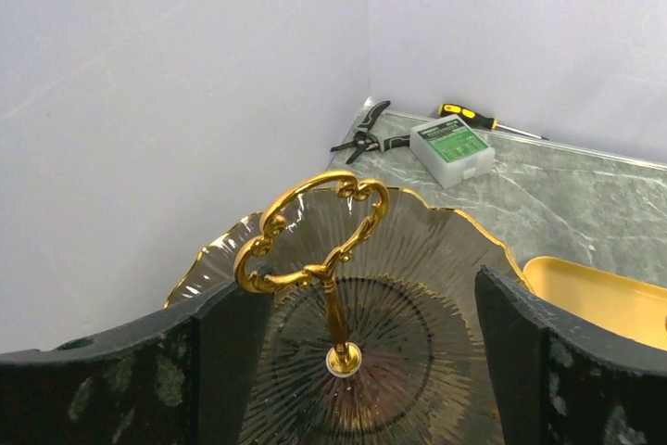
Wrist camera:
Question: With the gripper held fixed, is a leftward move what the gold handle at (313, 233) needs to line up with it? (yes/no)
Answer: No

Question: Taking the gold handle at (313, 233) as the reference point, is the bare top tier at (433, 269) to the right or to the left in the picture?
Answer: Right

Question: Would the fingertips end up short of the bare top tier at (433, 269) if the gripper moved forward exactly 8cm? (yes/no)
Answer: No

